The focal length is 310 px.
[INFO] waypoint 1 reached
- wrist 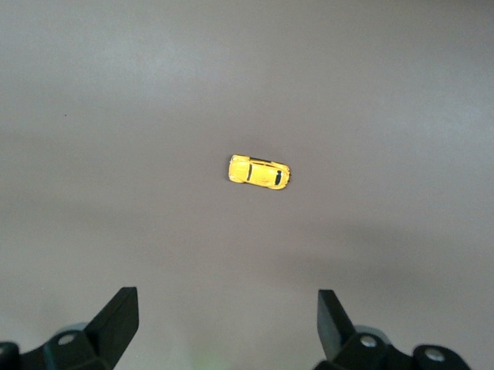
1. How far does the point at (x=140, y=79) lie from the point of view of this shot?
About 53.3 cm
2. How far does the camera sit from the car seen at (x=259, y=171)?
About 51.0 cm
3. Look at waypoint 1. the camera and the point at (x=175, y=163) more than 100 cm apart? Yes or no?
No
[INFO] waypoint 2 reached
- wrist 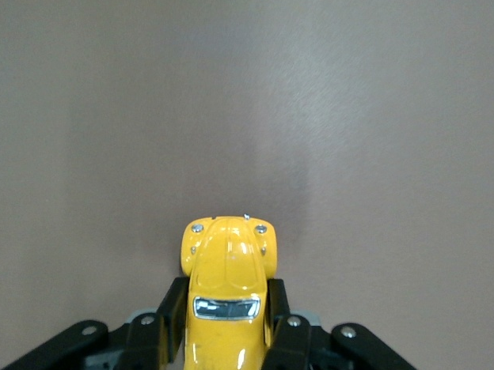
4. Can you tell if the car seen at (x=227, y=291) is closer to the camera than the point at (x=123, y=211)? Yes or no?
Yes
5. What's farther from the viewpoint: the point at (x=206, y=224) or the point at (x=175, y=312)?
The point at (x=206, y=224)
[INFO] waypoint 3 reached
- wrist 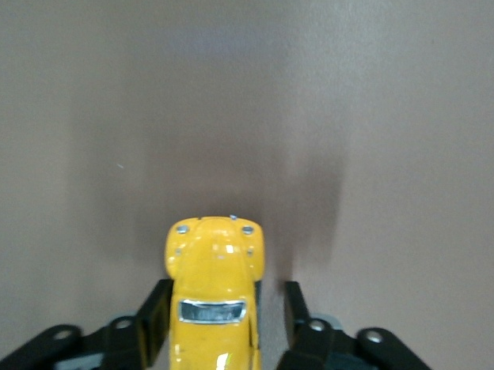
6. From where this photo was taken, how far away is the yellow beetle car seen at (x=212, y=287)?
About 12.2 cm
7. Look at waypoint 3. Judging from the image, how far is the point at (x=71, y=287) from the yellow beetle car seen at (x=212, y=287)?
About 9.3 cm
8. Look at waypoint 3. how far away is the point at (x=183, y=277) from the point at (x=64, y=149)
About 9.7 cm
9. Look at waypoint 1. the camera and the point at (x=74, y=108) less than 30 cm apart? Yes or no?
No
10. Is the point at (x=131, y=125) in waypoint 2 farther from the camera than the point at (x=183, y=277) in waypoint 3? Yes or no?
Yes
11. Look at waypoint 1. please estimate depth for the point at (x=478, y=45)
About 48.6 cm
